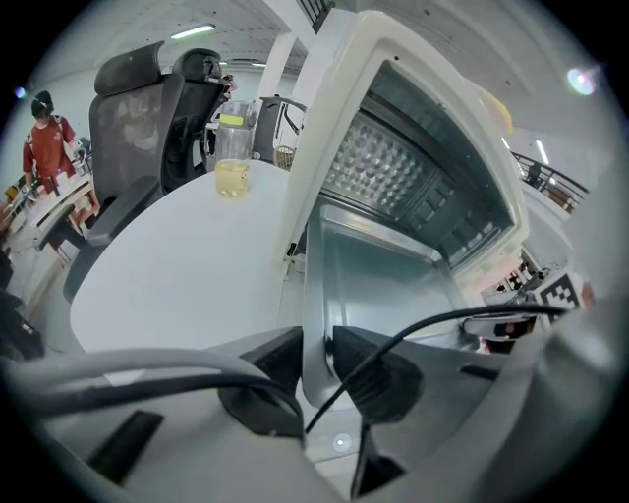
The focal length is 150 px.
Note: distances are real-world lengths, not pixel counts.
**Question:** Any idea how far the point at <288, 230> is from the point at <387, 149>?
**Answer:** 0.315 m.

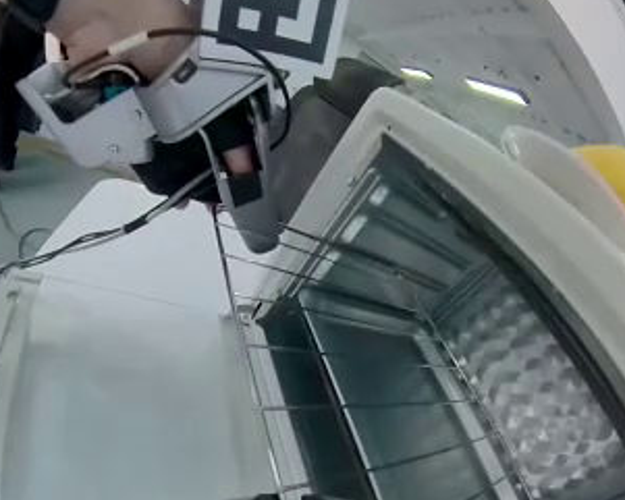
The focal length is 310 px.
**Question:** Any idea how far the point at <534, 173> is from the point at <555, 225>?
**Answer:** 0.056 m.

